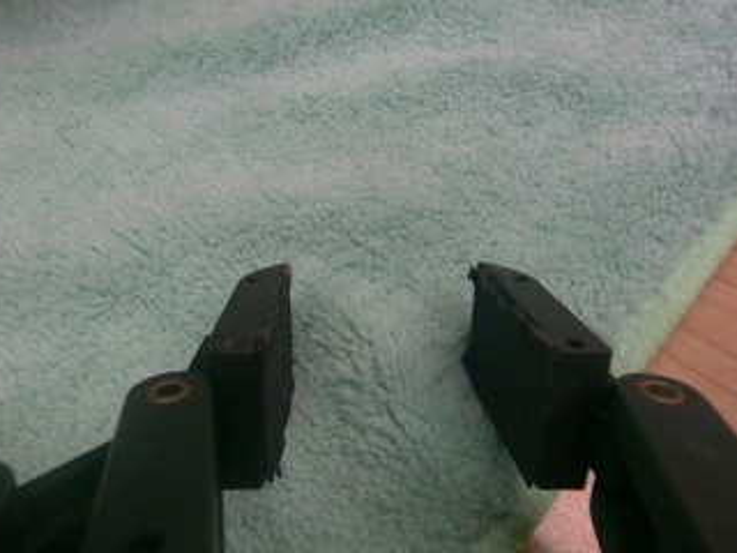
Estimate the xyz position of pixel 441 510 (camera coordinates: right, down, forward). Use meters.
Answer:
(0.012, 0.038, 0.082)

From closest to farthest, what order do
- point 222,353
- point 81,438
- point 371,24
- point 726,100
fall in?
1. point 222,353
2. point 81,438
3. point 726,100
4. point 371,24

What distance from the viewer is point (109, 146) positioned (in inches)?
5.68

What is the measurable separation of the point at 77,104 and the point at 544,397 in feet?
0.541

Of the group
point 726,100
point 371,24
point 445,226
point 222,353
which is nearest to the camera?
point 222,353

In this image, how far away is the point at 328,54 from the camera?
16.2 cm

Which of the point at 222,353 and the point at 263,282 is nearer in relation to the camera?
the point at 222,353

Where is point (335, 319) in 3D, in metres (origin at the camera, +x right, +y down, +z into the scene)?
(-0.007, 0.008, 0.099)

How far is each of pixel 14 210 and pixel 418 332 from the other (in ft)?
0.364

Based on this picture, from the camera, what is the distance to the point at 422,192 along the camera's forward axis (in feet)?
0.397

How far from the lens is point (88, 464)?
2.40 inches

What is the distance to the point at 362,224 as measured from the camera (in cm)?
11.5

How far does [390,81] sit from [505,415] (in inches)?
4.26

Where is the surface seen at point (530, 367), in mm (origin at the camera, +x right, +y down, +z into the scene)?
(23, 13, 74)

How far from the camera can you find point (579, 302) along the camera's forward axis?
10.0 centimetres

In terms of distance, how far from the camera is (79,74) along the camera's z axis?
164 mm

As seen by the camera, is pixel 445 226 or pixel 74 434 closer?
pixel 74 434

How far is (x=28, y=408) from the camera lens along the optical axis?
0.092 metres

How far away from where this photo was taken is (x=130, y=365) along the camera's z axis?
0.096 metres

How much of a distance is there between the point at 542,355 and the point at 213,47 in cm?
15.1

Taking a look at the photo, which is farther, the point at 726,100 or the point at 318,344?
the point at 726,100

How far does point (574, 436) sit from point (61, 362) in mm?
94
